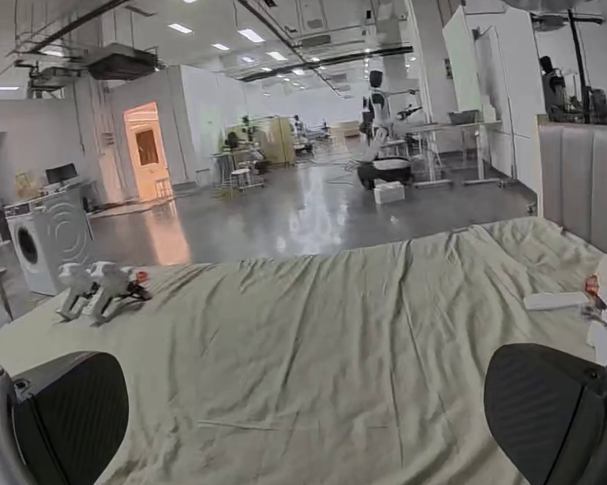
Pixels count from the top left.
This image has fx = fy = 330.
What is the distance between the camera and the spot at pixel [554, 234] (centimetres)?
87.4 cm
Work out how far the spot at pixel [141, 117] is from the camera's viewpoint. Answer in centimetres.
690.9 cm
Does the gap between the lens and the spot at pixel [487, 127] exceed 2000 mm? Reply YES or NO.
YES
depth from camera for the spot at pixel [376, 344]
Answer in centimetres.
66.8 cm
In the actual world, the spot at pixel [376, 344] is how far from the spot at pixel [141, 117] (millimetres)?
8069 mm
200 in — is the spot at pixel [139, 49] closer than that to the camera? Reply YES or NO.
NO
